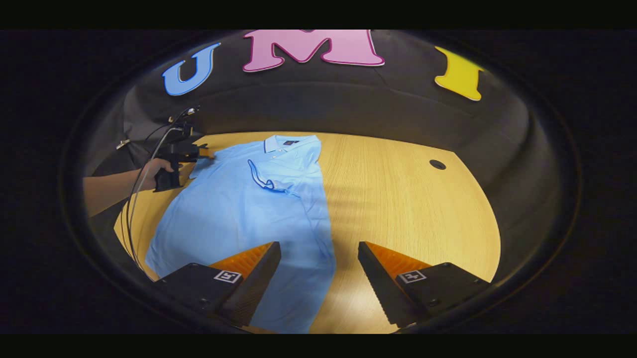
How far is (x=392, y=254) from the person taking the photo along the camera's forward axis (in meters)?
0.110

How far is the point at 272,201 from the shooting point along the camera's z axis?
0.938 feet

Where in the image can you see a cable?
(129, 210)

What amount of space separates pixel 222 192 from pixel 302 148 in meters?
0.261

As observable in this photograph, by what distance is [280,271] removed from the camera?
186 mm

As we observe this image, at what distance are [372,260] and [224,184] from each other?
0.360 metres

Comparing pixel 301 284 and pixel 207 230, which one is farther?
pixel 207 230

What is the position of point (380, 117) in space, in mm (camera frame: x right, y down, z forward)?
(206, -279, 407)

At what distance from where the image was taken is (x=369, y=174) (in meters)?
0.345

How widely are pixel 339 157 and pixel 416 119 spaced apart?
1.066 feet

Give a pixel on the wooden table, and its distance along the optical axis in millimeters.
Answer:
(408, 209), 265 millimeters

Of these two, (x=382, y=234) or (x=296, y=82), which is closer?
(x=382, y=234)

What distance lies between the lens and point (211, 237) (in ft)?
0.710

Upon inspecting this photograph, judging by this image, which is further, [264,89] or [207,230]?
[264,89]

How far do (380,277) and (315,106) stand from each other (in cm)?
52.1

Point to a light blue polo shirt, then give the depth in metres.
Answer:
[234,219], 0.252 metres

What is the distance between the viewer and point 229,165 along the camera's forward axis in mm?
372

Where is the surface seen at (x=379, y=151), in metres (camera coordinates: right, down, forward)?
(0.188, -0.140, 0.427)

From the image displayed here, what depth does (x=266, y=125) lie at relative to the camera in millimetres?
535

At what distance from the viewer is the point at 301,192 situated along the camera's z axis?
301mm
